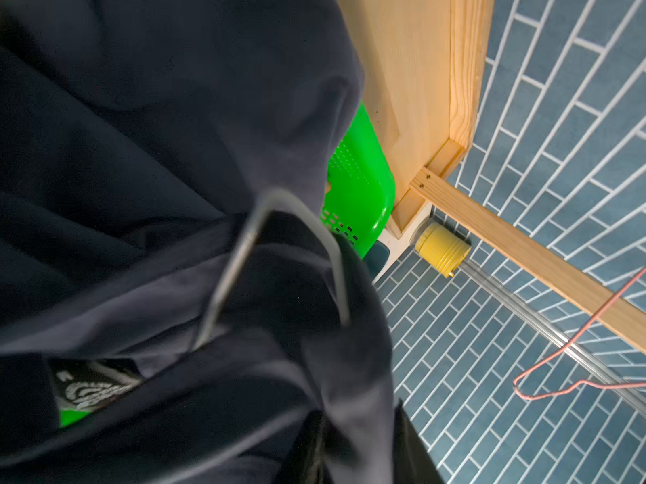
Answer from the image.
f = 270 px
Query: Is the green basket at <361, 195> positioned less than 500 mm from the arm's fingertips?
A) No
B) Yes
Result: B)
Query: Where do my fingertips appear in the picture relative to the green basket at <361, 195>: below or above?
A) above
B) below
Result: B)
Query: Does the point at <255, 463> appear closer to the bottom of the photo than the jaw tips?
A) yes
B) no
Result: A)
